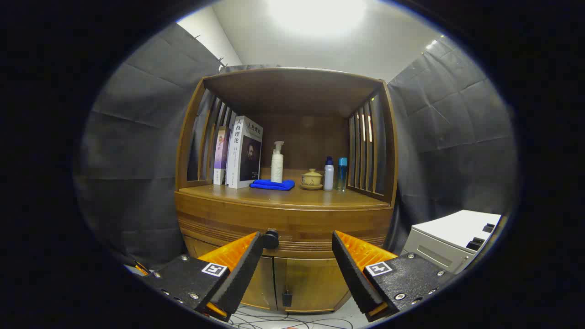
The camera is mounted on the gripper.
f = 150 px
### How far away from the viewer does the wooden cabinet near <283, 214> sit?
Close to 0.289 m.

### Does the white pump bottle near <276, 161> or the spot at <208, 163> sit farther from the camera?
It would be the white pump bottle near <276, 161>.

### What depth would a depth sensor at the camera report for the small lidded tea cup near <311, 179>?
Maybe 0.528 m.

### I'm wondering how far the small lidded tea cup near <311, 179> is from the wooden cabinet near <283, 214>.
0.262 m or so.

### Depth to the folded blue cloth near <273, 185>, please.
Roughly 0.504 m from the viewpoint.

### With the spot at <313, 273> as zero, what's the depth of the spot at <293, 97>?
0.195 m behind.

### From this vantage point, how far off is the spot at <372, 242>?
It's about 0.285 m away.

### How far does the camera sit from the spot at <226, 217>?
About 0.287 m.

